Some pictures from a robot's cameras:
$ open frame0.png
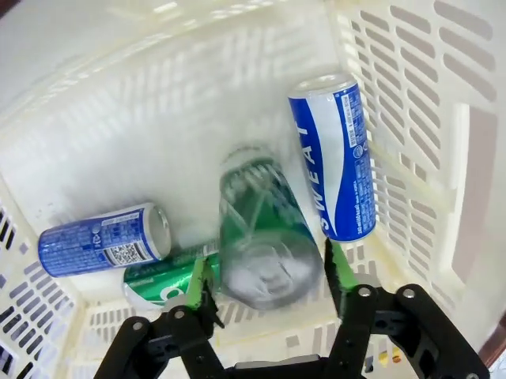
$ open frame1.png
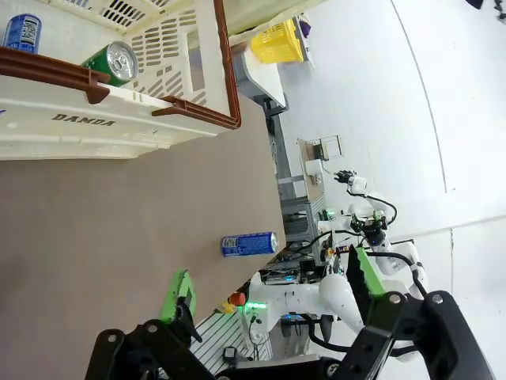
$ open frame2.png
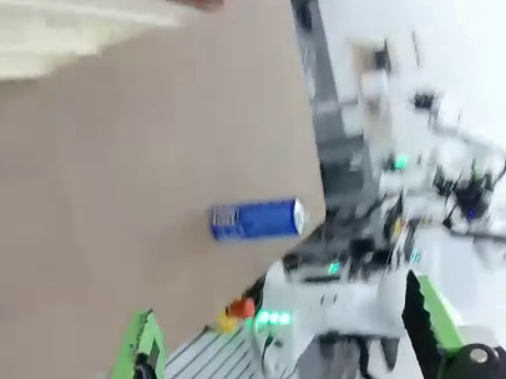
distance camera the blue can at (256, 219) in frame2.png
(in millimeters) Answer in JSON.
{"result_mm": 607}
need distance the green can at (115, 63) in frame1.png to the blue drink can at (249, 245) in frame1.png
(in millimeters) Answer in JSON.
{"result_mm": 492}
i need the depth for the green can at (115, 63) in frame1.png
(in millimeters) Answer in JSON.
{"result_mm": 251}
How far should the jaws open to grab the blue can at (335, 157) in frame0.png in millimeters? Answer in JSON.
{"result_mm": 50}
